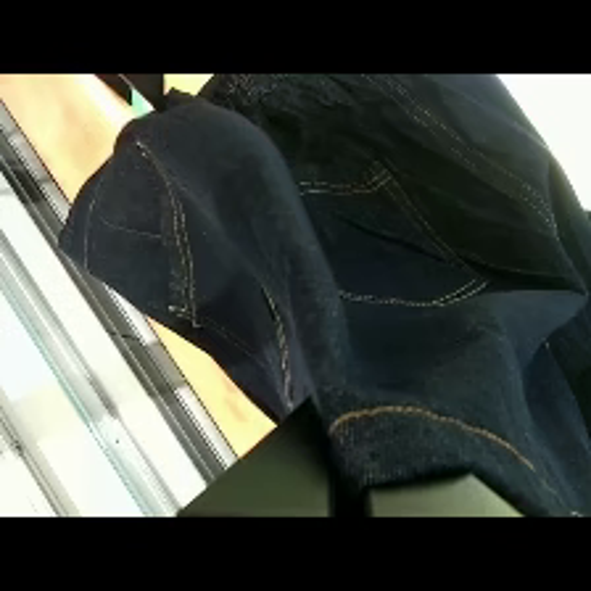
<question>what depth is point (273, 441) at
(Unit: centimetres) Return JSON.</question>
<answer>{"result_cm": 12.5}</answer>
<question>Under 19 cm from the camera, point (59, 183)? Return JSON.</question>
<answer>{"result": false}</answer>
<question>Tell me the distance from the viewpoint to point (59, 172). (Unit: centimetres) Return JSON.</question>
<answer>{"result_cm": 44.6}</answer>
<question>What's the range from the camera to point (77, 138) in centimetres? Return JSON.</question>
<answer>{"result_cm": 44.4}</answer>
<question>How far is point (209, 468) from me, looking through this camera in centimetres? Return JSON.</question>
<answer>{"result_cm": 43.6}</answer>
<question>Measure how far point (209, 468) and point (273, 441) are from each other. (Unit: centimetres) Return JSON.</question>
<answer>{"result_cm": 32.3}</answer>
<question>Based on this photo, what's the distance between point (180, 362) and point (59, 183) in centimetres? Return JSON.</question>
<answer>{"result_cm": 16.0}</answer>
<question>hey which is further back, point (180, 362) or point (399, 492)
Return JSON.</question>
<answer>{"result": "point (180, 362)"}</answer>
